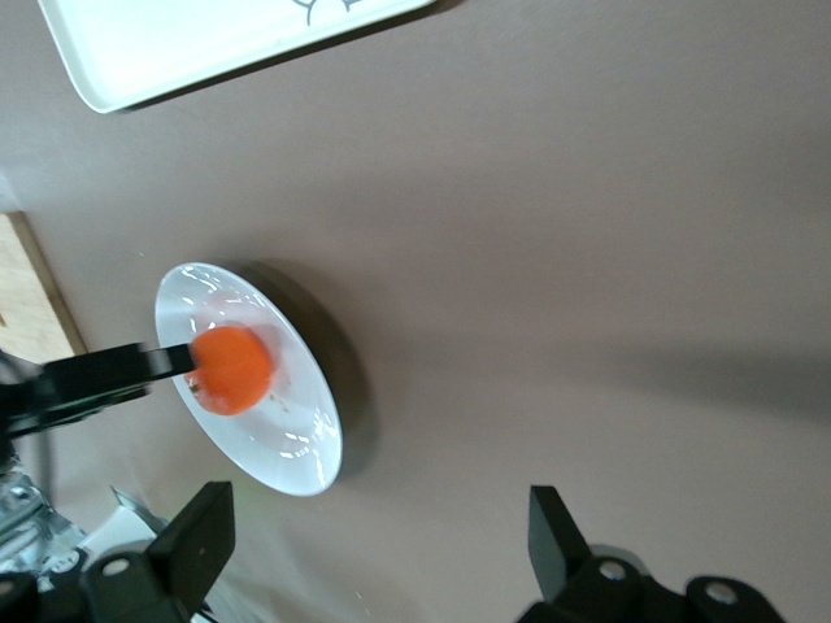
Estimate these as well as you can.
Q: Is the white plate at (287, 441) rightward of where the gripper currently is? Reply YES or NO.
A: NO
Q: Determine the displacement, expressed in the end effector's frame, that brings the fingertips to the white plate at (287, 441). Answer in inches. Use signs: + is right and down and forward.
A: [-4.2, 3.5, 11.2]
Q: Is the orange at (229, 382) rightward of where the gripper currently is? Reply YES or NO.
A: NO
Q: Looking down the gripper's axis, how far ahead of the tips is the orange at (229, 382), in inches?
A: 9.0
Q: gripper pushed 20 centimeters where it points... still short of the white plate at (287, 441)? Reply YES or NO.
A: YES
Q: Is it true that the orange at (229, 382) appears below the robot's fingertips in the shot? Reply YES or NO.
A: NO
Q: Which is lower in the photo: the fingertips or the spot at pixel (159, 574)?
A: the spot at pixel (159, 574)
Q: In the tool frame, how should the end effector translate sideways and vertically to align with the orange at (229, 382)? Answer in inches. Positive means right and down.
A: [-5.3, 0.8]
